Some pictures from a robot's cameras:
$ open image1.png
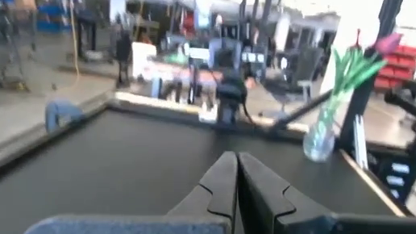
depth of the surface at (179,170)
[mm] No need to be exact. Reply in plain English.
Its depth is about 523 millimetres.
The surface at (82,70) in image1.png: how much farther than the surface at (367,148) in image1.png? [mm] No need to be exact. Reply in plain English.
The surface at (82,70) in image1.png is farther by 4142 millimetres.
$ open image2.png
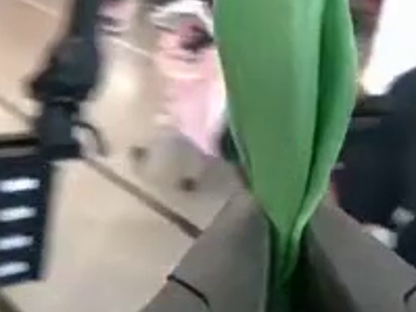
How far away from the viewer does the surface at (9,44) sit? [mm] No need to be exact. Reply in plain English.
I'd estimate 4489 millimetres.
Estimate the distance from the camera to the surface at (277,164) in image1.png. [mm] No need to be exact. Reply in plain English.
The camera is 604 millimetres from the surface at (277,164) in image1.png.
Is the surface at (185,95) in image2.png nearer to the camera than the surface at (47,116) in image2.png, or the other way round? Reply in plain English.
The surface at (47,116) in image2.png is nearer the lens.
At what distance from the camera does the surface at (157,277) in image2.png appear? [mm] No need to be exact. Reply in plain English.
Depth: 2244 millimetres.
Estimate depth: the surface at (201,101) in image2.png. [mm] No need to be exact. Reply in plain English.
The camera is 2861 millimetres from the surface at (201,101) in image2.png.
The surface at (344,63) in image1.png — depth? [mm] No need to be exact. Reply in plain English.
Somewhere near 564 millimetres.
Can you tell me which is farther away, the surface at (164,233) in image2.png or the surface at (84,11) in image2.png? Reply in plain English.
The surface at (164,233) in image2.png is more distant.
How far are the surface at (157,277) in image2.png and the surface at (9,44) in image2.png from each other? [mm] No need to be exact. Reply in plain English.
Best guess: 2769 millimetres.
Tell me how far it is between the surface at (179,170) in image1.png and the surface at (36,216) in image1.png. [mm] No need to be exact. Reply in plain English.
About 245 millimetres, straight-line.
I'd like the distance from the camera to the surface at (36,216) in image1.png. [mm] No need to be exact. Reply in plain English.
Its depth is about 355 millimetres.
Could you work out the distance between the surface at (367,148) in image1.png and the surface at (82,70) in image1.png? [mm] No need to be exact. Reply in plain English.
I get 5091 millimetres.
